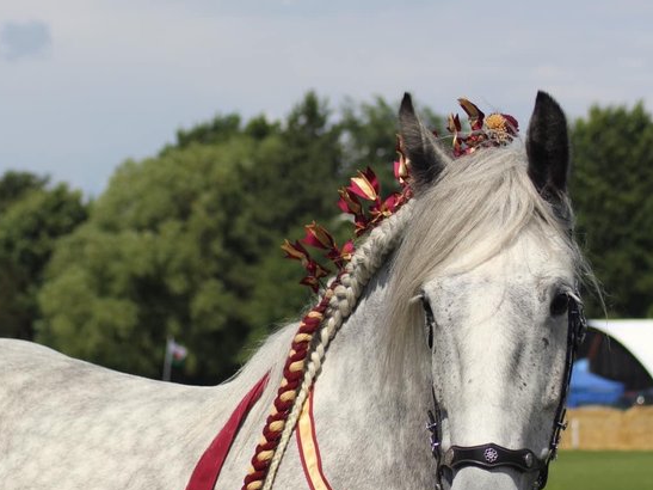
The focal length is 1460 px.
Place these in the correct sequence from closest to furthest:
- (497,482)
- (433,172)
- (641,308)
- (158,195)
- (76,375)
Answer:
(497,482)
(433,172)
(76,375)
(641,308)
(158,195)

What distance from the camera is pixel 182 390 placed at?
16.7ft

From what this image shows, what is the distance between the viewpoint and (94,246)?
70347mm

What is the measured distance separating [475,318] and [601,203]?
204ft

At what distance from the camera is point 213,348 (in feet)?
227

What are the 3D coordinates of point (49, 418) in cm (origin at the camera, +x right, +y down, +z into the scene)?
(-94, 59, 494)

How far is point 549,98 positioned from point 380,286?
0.74 meters

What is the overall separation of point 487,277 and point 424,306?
21cm

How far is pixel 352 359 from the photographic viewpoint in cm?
391

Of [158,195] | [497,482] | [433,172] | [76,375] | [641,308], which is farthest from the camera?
[158,195]

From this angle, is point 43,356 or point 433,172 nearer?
point 433,172

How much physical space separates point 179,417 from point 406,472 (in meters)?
1.11

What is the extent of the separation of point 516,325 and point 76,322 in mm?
66896

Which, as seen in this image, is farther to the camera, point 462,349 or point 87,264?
point 87,264

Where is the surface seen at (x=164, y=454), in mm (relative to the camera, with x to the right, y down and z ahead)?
(-491, 634, 4392)

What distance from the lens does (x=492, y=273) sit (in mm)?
3307

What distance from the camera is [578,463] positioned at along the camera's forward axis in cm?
3269

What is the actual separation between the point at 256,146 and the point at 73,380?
7113 centimetres

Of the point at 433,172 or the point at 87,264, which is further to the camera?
the point at 87,264

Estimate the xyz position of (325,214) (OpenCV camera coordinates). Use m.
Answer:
(-0.06, -1.40, 67.97)

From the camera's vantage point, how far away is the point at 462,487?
3.12 metres

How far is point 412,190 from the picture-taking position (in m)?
3.85

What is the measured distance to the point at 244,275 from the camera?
69019 millimetres
